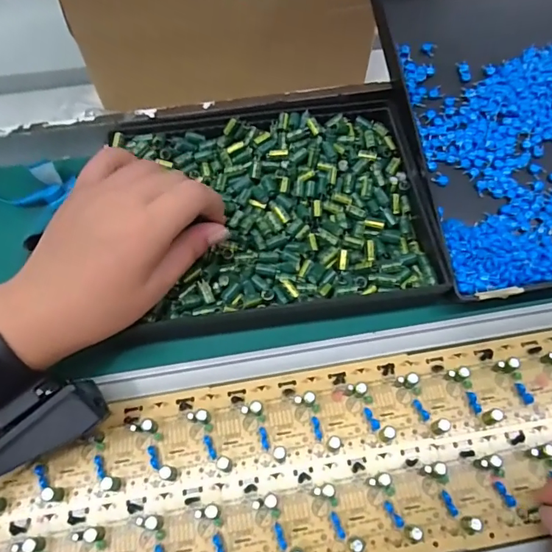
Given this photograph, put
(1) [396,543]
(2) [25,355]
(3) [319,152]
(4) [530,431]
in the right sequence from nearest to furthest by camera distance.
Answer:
(2) [25,355] < (1) [396,543] < (4) [530,431] < (3) [319,152]

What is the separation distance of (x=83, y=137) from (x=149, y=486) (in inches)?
10.18

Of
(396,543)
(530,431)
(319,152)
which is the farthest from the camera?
(319,152)

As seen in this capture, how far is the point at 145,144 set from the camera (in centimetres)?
35.5

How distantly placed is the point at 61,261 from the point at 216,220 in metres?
0.090

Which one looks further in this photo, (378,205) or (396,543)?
(378,205)

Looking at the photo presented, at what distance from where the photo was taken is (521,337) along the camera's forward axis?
0.330 meters

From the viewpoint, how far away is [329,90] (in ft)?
1.204

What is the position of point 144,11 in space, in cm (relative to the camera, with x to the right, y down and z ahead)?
(-13.5, -27.0, 47.1)

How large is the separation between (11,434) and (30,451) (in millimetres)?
15

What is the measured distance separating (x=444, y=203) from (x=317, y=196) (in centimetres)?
9.4

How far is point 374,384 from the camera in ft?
1.038

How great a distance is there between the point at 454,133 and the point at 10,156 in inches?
13.57

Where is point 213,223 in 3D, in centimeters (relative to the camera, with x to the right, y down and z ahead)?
(-3.8, -3.2, 28.0)

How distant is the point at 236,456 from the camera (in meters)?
0.297

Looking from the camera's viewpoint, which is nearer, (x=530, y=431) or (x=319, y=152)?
(x=530, y=431)

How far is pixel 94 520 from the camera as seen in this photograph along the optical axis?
28.2cm

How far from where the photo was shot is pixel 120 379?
0.307m

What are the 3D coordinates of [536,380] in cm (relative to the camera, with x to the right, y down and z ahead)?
(17.8, 7.1, 31.6)

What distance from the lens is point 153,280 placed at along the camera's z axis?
26.6 centimetres

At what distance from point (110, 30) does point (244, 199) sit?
269 mm

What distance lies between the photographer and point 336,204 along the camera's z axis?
34.1 cm
